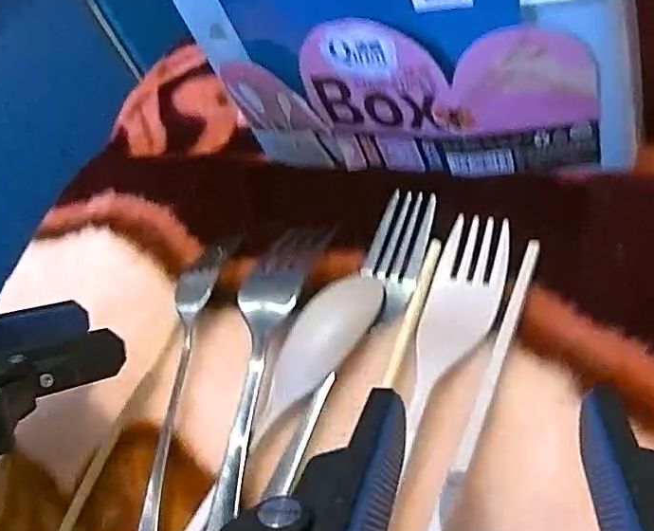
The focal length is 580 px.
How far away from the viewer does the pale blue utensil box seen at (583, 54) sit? Approximately 16.8 cm.
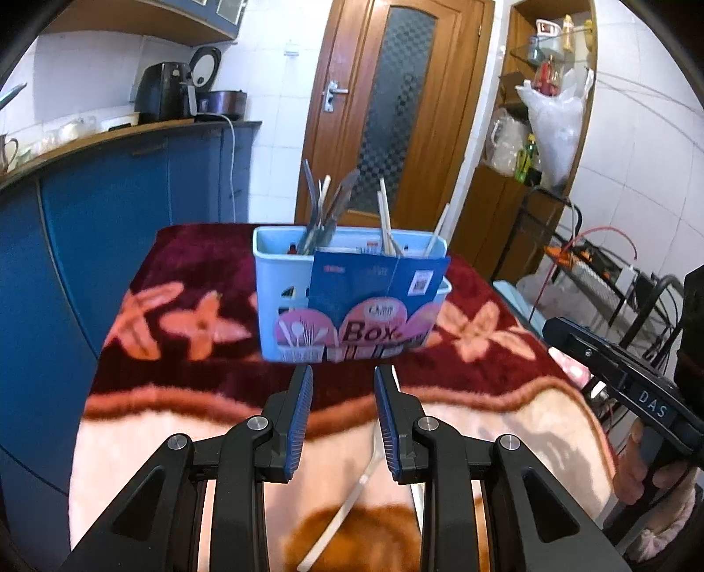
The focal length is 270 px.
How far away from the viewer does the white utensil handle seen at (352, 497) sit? Approximately 15.6 cm.
